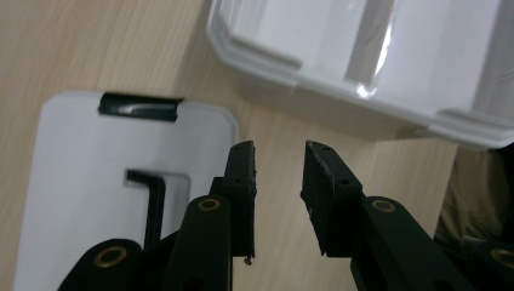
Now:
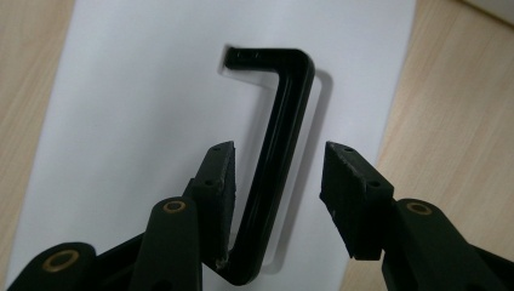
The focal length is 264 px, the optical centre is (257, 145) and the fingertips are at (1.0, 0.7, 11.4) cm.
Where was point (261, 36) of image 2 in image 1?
[143, 163]
